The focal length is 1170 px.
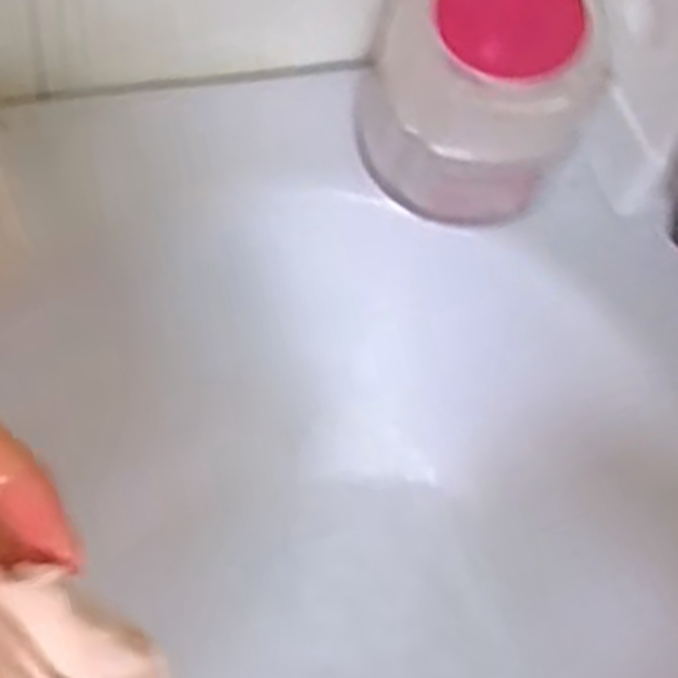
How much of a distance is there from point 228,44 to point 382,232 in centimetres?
9.2

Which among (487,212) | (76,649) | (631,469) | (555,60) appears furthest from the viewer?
(631,469)

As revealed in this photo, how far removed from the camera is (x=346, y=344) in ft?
1.597

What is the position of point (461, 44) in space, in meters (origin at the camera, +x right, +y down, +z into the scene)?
(0.038, -0.092, 0.383)

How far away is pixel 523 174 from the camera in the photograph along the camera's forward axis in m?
0.409

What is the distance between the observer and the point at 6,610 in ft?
0.789

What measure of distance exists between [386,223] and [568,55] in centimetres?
10.4

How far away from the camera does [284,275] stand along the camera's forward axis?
0.472m

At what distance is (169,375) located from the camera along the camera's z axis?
485mm

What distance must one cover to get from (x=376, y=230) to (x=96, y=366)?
126mm

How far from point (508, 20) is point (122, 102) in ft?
0.482

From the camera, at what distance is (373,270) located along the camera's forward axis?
0.471 metres

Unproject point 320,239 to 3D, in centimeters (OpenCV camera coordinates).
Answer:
(-0.8, -3.9, 46.4)

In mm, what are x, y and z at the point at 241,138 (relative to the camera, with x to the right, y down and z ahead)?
(-38, -76, 451)

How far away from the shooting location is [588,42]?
382mm

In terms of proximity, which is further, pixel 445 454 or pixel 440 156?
pixel 445 454

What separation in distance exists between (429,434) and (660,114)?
0.538 ft

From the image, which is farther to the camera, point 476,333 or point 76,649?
point 476,333

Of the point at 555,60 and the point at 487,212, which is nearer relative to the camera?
the point at 555,60

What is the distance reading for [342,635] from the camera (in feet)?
1.654

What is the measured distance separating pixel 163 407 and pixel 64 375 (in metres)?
0.044

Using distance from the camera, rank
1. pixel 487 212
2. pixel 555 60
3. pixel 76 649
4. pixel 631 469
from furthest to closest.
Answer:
pixel 631 469 → pixel 487 212 → pixel 555 60 → pixel 76 649

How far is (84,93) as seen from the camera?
43.6 centimetres
